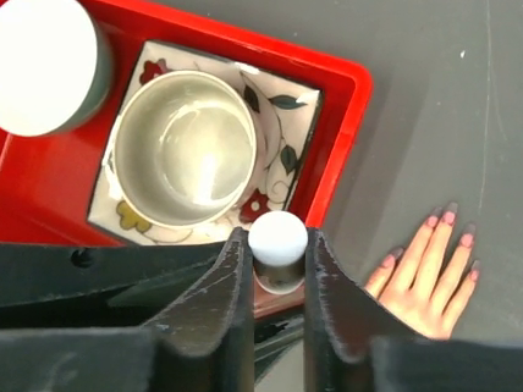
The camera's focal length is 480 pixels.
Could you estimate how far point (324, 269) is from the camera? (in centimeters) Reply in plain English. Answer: The camera's distance to point (324, 269) comes out to 10.7 centimetres.
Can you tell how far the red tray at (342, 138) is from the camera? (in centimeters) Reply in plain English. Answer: The camera sees the red tray at (342, 138) at a depth of 39.9 centimetres.
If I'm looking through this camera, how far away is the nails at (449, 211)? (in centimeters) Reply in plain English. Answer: The camera sees the nails at (449, 211) at a depth of 43.8 centimetres.
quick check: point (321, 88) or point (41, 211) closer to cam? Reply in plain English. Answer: Comparing point (321, 88) and point (41, 211), the smaller distance from the camera belongs to point (321, 88).
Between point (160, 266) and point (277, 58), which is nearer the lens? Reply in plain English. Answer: Out of point (277, 58) and point (160, 266), closest to the camera is point (160, 266).
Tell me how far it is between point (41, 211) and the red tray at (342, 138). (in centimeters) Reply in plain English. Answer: The distance of point (41, 211) from the red tray at (342, 138) is about 38.4 centimetres.
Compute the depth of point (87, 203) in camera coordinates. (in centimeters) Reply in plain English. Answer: Measured from the camera, point (87, 203) is 53.0 centimetres away.
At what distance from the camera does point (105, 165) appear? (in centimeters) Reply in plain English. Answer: The camera is separated from point (105, 165) by 52.7 centimetres.
